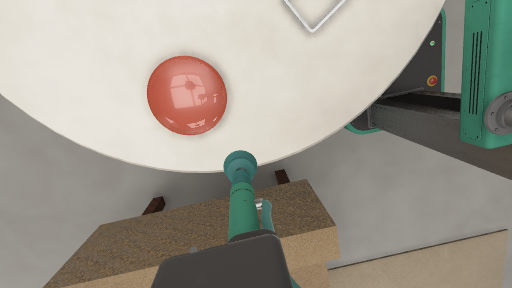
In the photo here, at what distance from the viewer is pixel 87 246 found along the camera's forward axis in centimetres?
87.4

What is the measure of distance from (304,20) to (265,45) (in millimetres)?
104

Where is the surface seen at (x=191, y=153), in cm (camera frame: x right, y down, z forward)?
(-16.7, 2.5, 61.4)

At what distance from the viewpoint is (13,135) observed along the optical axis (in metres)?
1.29

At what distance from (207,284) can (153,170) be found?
58.28 inches

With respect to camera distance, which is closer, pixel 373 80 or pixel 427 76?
pixel 373 80

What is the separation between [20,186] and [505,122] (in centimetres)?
208.3

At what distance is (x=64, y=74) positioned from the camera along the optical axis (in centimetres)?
54.2

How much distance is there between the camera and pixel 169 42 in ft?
1.76

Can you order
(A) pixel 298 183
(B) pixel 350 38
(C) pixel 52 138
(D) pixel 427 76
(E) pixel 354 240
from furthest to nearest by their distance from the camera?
(E) pixel 354 240
(C) pixel 52 138
(D) pixel 427 76
(A) pixel 298 183
(B) pixel 350 38

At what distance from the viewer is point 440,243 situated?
170.0 centimetres

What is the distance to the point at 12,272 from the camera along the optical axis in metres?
1.53

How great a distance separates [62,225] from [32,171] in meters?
0.37

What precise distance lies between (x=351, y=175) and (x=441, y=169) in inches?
23.45

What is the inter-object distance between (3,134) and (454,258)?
2983 millimetres

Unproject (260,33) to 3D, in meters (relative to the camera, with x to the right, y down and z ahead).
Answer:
(0.010, -0.254, 0.546)

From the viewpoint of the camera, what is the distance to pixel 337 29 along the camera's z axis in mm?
555

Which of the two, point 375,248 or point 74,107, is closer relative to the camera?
point 74,107

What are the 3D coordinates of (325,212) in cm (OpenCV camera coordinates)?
(22.6, 22.3, 77.2)

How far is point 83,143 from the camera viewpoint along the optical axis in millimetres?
588

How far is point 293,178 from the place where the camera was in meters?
1.48

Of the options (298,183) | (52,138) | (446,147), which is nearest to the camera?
(446,147)

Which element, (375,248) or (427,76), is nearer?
(427,76)
